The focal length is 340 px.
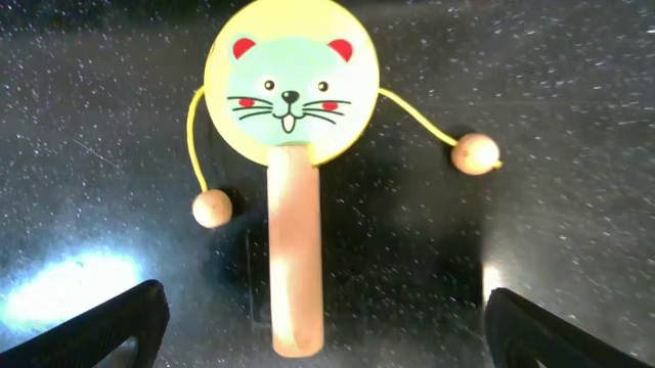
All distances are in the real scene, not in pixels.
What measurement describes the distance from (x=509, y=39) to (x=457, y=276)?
6.8 cm

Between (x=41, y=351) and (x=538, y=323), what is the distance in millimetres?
101

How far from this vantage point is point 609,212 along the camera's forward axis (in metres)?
0.091

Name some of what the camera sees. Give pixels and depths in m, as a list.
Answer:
- cat-faced rattle drum (294,153): 0.080 m

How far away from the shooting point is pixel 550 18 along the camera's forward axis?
0.090 m

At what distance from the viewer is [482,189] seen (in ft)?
0.308

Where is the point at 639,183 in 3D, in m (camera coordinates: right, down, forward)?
(0.085, -0.001, 0.090)

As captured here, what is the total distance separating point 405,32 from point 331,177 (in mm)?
46

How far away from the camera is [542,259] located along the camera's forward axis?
93 mm

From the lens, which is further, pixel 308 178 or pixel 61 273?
pixel 61 273

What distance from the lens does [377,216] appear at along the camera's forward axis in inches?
3.83

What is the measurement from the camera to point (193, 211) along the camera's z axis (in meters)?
0.099

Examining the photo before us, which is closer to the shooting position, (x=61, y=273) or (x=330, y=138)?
(x=330, y=138)

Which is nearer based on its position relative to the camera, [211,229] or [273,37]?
[273,37]

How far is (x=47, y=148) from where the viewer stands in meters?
0.114

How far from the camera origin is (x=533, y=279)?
0.094 m

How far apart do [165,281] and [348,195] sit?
6.7 cm

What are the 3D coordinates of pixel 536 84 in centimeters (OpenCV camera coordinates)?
(5.8, -2.8, 9.1)
